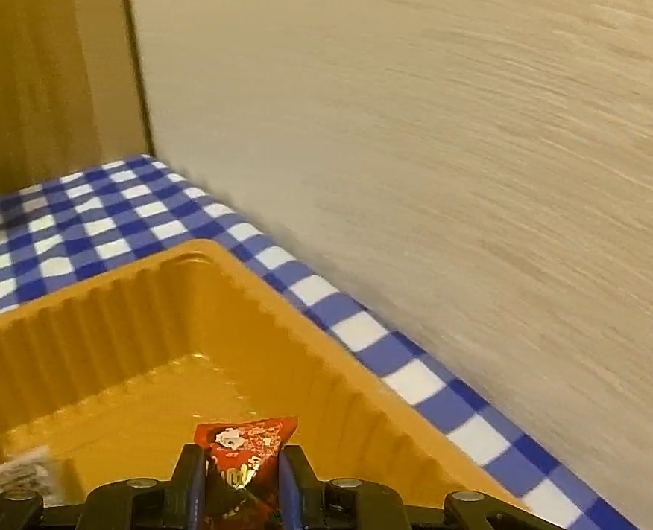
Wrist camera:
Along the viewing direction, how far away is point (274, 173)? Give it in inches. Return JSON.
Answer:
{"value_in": 17.9}
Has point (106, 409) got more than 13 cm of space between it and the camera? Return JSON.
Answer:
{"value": true}
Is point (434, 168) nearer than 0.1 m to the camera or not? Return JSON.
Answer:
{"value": false}
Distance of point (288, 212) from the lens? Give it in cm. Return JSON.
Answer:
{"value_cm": 45.9}
